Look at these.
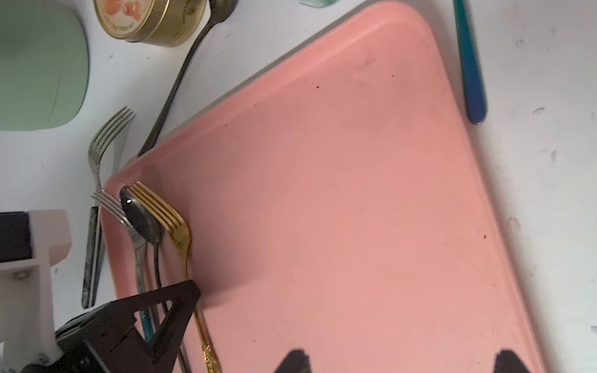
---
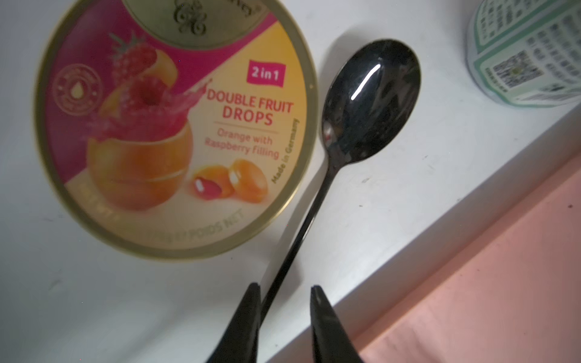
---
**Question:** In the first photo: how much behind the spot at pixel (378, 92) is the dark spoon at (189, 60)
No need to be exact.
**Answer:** Around 12 cm.

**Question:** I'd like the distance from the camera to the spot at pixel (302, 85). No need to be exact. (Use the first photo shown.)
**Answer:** Around 28 cm.

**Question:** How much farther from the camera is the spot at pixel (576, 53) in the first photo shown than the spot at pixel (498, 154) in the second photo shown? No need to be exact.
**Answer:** 6 cm.

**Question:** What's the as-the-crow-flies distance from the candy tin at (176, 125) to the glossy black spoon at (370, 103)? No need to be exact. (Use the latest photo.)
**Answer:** Around 8 cm.

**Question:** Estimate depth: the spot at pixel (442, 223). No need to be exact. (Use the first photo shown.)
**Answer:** Around 22 cm.

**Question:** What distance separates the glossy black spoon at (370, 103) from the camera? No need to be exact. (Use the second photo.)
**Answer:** Around 9 cm.

